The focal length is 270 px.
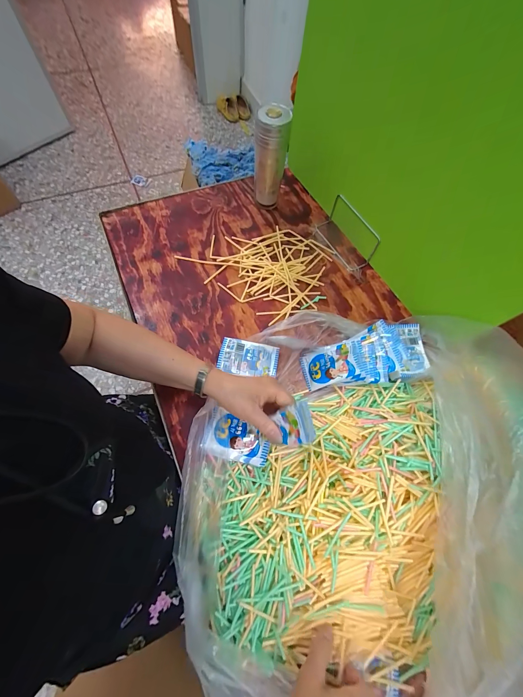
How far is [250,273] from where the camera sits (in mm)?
577

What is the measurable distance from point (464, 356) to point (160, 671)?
0.679 metres

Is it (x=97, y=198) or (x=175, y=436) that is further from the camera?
(x=97, y=198)

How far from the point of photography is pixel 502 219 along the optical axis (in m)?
0.524

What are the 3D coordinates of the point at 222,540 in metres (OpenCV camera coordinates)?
(-0.054, 0.263, 0.372)

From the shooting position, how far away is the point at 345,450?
0.407 metres

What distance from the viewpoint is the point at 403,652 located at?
34.5cm

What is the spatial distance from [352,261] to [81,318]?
542 millimetres

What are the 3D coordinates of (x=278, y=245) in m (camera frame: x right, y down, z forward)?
(0.039, -0.233, 0.614)

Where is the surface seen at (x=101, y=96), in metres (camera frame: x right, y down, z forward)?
(-1.148, -1.808, 1.955)

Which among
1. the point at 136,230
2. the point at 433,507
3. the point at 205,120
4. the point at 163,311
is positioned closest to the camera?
the point at 433,507

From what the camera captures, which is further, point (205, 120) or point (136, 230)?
point (205, 120)

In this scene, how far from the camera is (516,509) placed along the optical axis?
29.0 cm

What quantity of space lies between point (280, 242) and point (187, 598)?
630 mm

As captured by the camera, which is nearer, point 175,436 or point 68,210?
point 175,436

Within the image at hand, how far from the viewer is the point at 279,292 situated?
57.4 centimetres

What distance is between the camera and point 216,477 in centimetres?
41.9

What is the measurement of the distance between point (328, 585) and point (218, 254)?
0.601 metres

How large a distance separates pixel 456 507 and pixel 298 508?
0.202 metres

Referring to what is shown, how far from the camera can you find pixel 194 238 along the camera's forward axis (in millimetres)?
620

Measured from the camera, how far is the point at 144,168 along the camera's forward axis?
64.34 inches

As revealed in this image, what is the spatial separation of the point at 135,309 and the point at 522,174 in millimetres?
715

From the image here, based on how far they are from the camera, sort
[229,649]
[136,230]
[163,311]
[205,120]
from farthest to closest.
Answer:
[205,120], [136,230], [163,311], [229,649]
